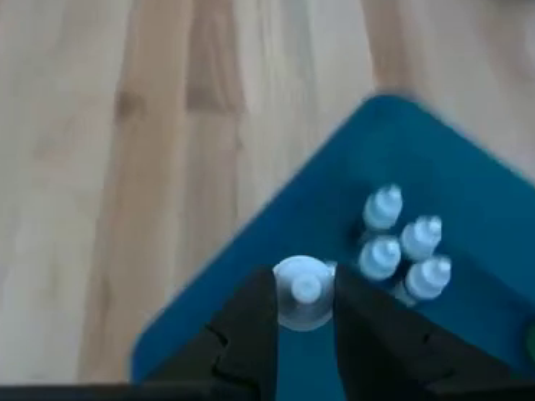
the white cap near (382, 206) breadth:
0.02 metres
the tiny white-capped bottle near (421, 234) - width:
0.02 metres
